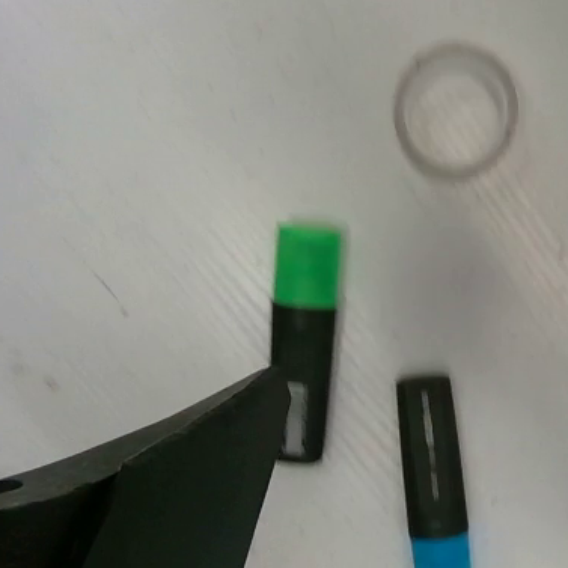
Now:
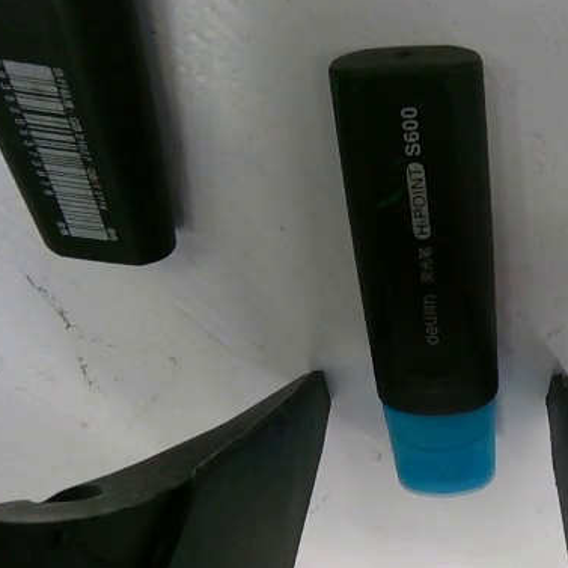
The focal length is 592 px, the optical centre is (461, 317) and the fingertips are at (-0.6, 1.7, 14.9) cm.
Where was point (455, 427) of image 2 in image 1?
[448, 547]
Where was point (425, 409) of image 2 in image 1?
[433, 535]
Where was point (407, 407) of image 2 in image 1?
[424, 534]
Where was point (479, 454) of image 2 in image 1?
out of view
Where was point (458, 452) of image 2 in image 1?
[452, 566]
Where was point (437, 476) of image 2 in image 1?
out of view
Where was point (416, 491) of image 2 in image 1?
out of view
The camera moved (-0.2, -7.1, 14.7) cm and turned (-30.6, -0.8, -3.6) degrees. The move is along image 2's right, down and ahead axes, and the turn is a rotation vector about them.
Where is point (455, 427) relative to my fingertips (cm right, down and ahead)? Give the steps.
In image 1: (448, 547)
Lens distortion: small
Corrected for the turn = (448, 547) rotated by (30.6, 0.8, 3.6) degrees = (453, 219)
Parallax in y = 219 - 427 = -208 px
Pixels from centre = 219 - 317 = -98 px
Depth = (focal length * move down - pixels from centre * move ahead) / parallax = (592 * (-7.1) - (-98) * 14.7) / (-208) = (-4203.2 - (-1440.6)) / (-208) = -2762.6 / (-208) = 13.3 cm
Right of the camera = (x - centre x) * depth / focal length = (455 - 461) * 13.3 / 592 = -0.1 cm
Down from the camera = (y - centre y) * depth / focal length = (427 - 317) * 13.3 / 592 = 2.5 cm
Offset = (right, down, depth) - fingertips = (-0.1, 2.5, 13.3) - (-0.6, 1.7, 14.9) = (0.5, 0.8, -1.6) cm
Between the fingers? yes
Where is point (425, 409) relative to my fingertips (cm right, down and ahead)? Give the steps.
In image 1: (433, 535)
Lens distortion: small
Corrected for the turn = (433, 535) rotated by (30.6, 0.8, 3.6) degrees = (439, 207)
Parallax in y = 207 - 409 = -202 px
Pixels from centre = 207 - 317 = -110 px
Depth = (focal length * move down - pixels from centre * move ahead) / parallax = (592 * (-7.1) - (-110) * 14.7) / (-202) = (-4203.2 - (-1617)) / (-202) = -2586.2 / (-202) = 12.8 cm
Right of the camera = (x - centre x) * depth / focal length = (425 - 461) * 12.8 / 592 = -0.8 cm
Down from the camera = (y - centre y) * depth / focal length = (409 - 317) * 12.8 / 592 = 2.0 cm
Offset = (right, down, depth) - fingertips = (-0.8, 2.0, 12.8) - (-0.6, 1.7, 14.9) = (-0.2, 0.3, -2.1) cm
Between the fingers? maybe
